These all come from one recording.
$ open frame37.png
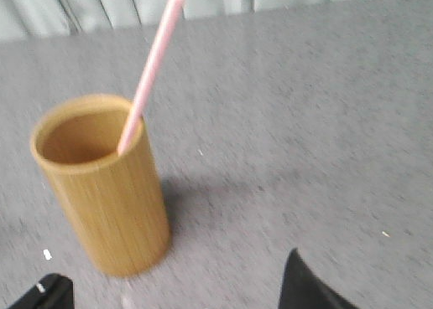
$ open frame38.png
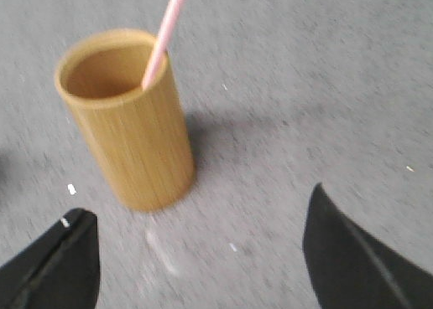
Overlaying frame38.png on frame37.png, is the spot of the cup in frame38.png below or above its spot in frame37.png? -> above
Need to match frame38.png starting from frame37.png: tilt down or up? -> down
